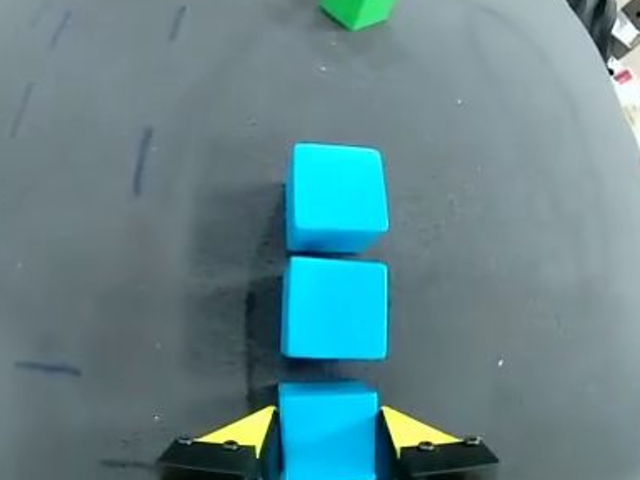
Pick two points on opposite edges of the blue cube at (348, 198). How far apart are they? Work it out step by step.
Actual size ≈ 3.2 cm
Opposite edges: (287, 198), (385, 198)
Size in pixels = 385 - 287 = 98 px
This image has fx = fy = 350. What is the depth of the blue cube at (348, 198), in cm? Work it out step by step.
Distance from the camera = focal length × actual size / size in pixels = 350 × 3.2 / 98 = 11.4 cm
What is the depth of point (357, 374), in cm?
13.1
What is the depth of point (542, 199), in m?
0.167
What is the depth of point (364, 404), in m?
0.103
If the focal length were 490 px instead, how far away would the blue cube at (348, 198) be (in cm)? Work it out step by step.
Distance from the camera = focal length × actual size / size in pixels = 490 × 3.2 / 98 = 16.0 cm
